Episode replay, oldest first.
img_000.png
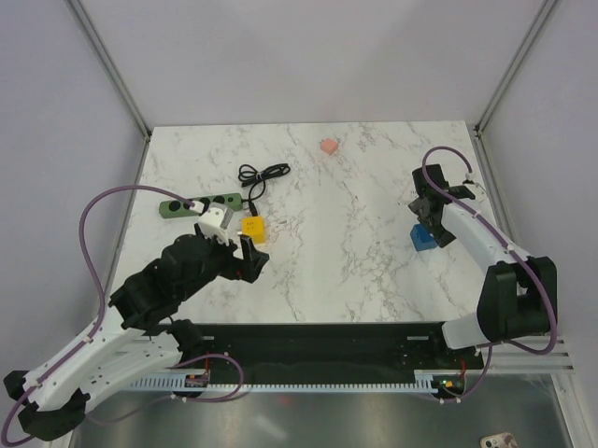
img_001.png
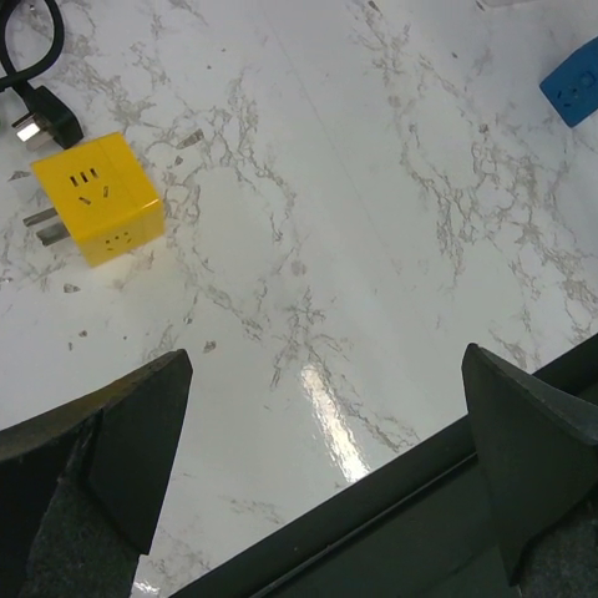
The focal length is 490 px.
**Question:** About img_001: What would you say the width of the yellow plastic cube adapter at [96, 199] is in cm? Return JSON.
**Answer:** {"value_cm": 5.8}

